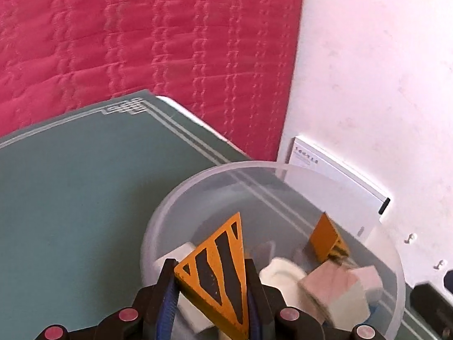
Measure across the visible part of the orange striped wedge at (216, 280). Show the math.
Actual span: about 2.6 cm
Edges: (180, 284), (245, 278)
Apparent span = sqrt((245 - 180)^2 + (284 - 278)^2) = 65 px
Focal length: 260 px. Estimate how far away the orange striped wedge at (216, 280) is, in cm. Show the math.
Distance = focal length * actual span / apparent span = 260 * 2.6 / 65 = 10.4 cm
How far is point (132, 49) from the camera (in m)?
0.431
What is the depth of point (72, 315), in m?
0.162
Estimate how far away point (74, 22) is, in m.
0.328
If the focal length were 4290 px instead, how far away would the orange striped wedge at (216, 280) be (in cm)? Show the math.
Distance = focal length * actual span / apparent span = 4290 * 2.6 / 65 = 171.6 cm
